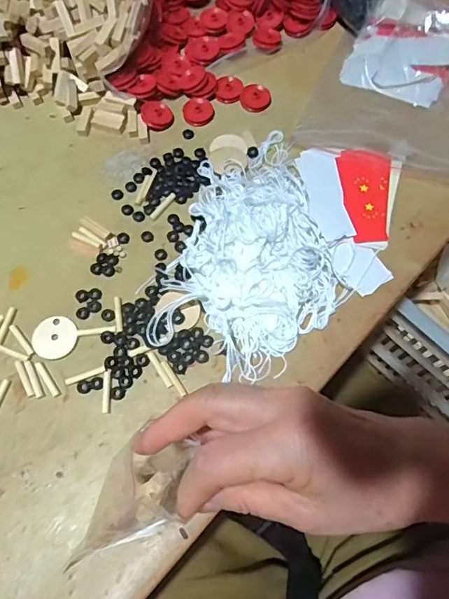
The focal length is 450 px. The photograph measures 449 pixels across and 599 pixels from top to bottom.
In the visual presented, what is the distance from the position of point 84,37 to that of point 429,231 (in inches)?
13.89

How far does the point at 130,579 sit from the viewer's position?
286mm

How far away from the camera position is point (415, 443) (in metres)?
0.226

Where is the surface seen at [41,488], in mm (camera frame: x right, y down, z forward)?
(-126, 130, 311)

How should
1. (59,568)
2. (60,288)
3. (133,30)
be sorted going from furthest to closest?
(133,30)
(60,288)
(59,568)

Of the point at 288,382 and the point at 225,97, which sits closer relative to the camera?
the point at 288,382

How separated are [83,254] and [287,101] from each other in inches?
9.46

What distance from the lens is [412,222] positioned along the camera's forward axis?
0.373 m

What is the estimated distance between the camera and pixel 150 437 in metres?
0.240

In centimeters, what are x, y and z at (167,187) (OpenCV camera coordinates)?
(-5.0, -9.9, 39.9)

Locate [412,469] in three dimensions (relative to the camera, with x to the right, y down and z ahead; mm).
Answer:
(90, 81, 217)

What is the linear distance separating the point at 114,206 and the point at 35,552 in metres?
0.266

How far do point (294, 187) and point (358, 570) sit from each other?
0.331m

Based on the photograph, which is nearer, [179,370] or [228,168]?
[179,370]

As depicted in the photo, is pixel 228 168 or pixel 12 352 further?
pixel 228 168

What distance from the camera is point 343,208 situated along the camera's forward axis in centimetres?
38.1

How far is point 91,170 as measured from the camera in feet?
1.346

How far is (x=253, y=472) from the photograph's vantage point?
0.204 metres

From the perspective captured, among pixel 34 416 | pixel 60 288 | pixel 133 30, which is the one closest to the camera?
pixel 34 416

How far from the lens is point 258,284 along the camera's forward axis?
1.116ft

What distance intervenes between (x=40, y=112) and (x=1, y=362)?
251mm

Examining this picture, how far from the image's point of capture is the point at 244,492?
22.5 cm

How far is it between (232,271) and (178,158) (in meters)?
0.136
